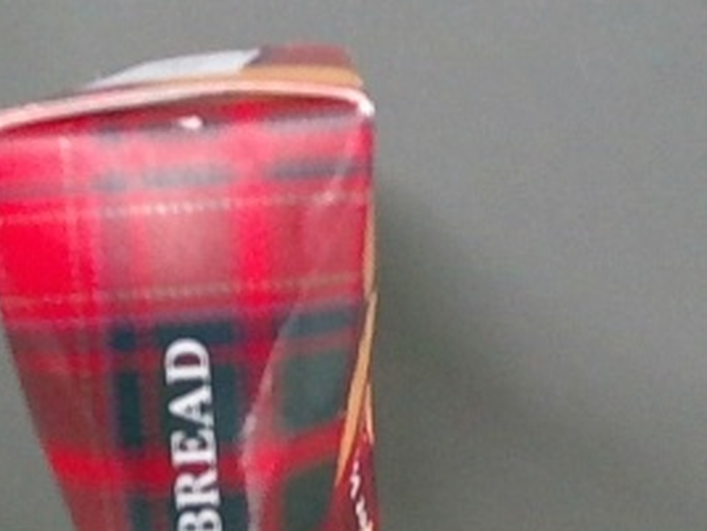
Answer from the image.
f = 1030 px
the camera and pixel (69, 43) more than 0.42 m apart? True or false? Answer: false
the camera and the red cookie box seen at (193, 418) more than 0.14 m apart? True or false? Answer: false
the camera and pixel (589, 104) more than 0.15 m apart? True or false? Answer: true
the camera and pixel (154, 482) more than 0.06 m apart? True or false? Answer: true
